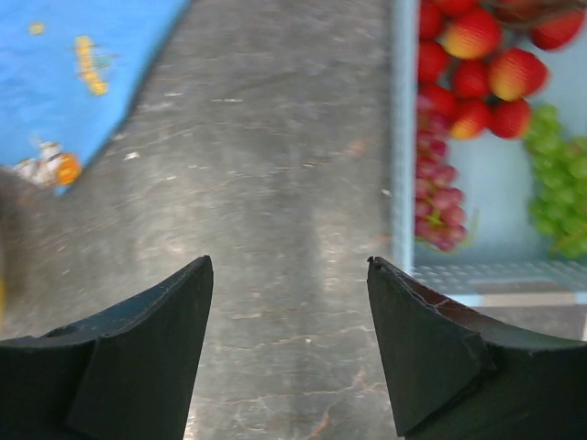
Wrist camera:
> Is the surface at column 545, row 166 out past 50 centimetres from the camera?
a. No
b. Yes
a. No
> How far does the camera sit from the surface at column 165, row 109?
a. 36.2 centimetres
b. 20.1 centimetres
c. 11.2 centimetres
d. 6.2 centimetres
a. 36.2 centimetres
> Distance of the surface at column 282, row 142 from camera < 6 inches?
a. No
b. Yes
a. No
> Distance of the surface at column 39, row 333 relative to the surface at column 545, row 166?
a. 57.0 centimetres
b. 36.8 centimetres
a. 57.0 centimetres
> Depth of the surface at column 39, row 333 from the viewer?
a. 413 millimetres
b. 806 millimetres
a. 413 millimetres
